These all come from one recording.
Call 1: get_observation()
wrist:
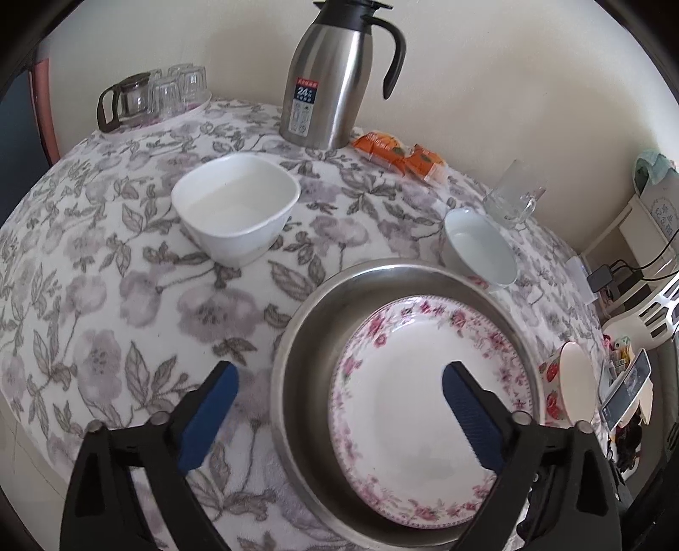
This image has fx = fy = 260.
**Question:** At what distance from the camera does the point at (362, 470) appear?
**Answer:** Approximately 135 millimetres.

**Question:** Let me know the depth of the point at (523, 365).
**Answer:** Approximately 195 millimetres.

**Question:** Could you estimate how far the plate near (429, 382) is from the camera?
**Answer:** Approximately 197 millimetres.

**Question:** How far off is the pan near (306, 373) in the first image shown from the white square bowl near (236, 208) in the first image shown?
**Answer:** Approximately 206 millimetres.

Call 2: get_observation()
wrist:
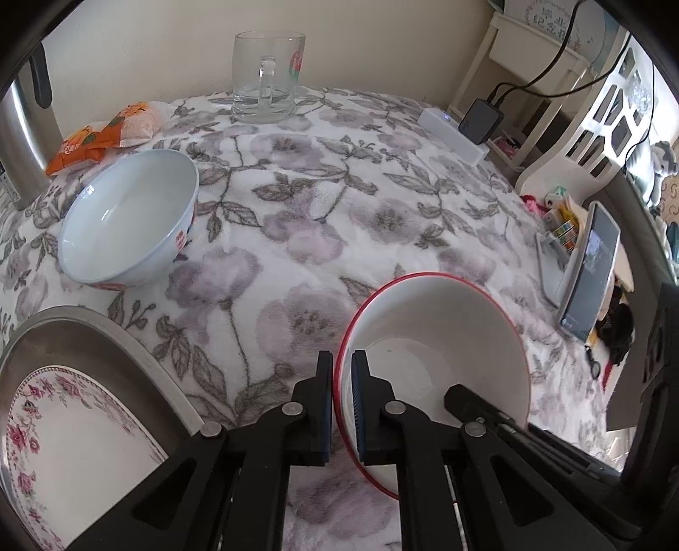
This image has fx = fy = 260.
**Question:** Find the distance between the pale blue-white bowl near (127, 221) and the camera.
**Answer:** Approximately 139 millimetres.

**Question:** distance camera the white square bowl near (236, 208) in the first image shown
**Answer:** Approximately 269 millimetres.

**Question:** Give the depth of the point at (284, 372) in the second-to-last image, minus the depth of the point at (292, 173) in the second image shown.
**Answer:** -66 millimetres.

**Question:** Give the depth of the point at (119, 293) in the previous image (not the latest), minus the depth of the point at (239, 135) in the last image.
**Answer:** -42 millimetres.

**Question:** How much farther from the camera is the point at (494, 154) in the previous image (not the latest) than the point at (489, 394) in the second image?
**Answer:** 314 millimetres.

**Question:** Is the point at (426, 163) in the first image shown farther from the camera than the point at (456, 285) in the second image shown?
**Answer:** Yes.

